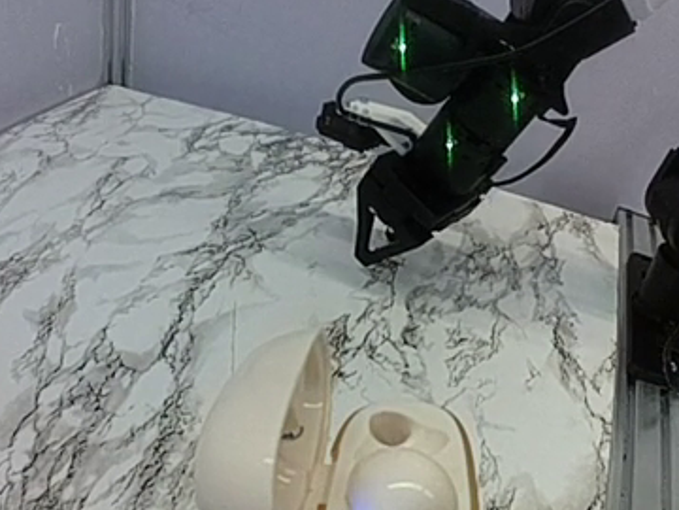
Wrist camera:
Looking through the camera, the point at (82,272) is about 19.3 in away.
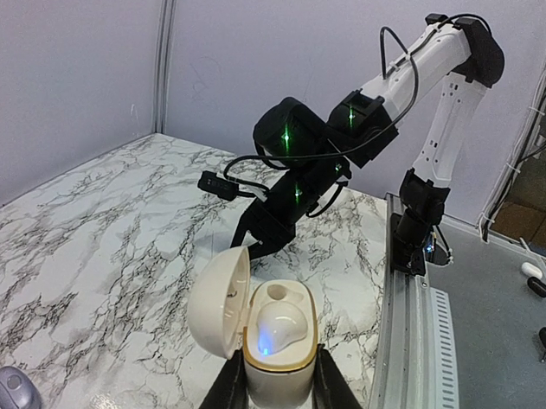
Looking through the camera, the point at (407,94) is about 12.9 in away.
